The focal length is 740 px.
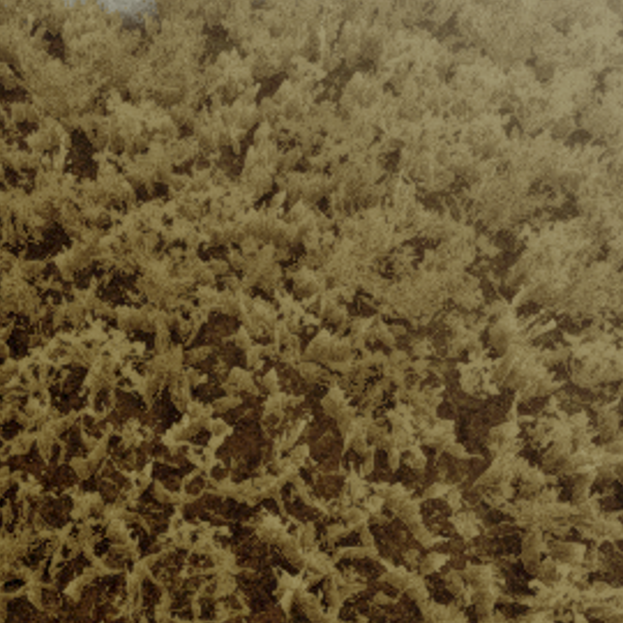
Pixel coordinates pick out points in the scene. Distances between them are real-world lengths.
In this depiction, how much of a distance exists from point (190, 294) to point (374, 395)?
4.78 feet

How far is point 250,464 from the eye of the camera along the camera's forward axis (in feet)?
16.9

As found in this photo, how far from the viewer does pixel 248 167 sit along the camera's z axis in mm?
6108

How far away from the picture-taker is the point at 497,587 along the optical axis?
4.74 m

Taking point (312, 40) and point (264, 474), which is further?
point (312, 40)

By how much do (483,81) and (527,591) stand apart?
4.45 m

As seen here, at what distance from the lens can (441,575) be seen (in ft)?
16.6

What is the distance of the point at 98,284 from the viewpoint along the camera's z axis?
5.57 metres

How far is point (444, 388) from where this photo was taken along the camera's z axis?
552cm

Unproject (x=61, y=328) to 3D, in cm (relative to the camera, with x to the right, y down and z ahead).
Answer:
(-181, 12, 507)

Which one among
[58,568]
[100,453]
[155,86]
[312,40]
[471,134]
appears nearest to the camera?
[58,568]

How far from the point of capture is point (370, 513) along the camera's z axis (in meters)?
5.00

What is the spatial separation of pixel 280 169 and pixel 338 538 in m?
3.06

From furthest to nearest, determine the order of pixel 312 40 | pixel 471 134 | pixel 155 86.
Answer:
pixel 312 40, pixel 471 134, pixel 155 86

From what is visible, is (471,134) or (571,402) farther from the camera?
(471,134)

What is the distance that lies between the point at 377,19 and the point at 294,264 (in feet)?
10.1

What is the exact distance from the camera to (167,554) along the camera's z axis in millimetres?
4754

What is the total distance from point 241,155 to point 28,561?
374cm

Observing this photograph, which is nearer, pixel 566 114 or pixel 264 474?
pixel 264 474

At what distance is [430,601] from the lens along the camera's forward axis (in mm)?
4981

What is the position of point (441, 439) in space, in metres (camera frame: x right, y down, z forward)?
(0.84, 0.86, 5.38)

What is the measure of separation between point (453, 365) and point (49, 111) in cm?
391

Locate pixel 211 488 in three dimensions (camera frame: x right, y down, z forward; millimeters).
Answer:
(-711, 1182, 5021)
